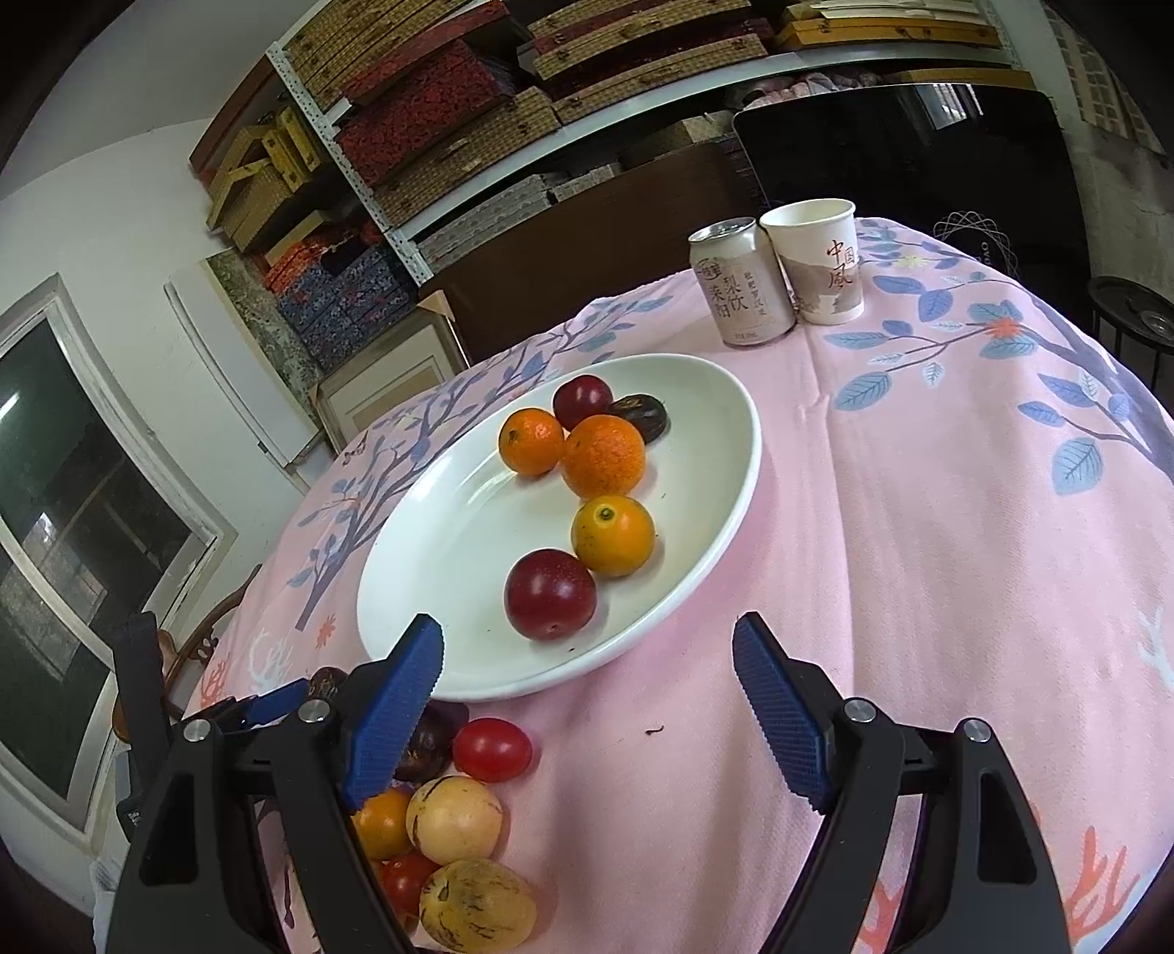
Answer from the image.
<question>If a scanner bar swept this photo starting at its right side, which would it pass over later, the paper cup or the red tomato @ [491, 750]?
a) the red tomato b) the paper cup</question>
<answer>a) the red tomato</answer>
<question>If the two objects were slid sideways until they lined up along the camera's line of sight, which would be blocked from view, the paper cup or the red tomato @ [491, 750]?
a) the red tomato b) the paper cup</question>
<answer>b) the paper cup</answer>
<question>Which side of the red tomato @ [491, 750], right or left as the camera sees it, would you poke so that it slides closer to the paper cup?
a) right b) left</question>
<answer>b) left</answer>
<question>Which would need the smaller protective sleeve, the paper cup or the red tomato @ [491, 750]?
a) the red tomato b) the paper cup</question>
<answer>a) the red tomato</answer>
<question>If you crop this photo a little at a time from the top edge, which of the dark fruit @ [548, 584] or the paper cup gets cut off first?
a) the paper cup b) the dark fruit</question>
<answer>a) the paper cup</answer>
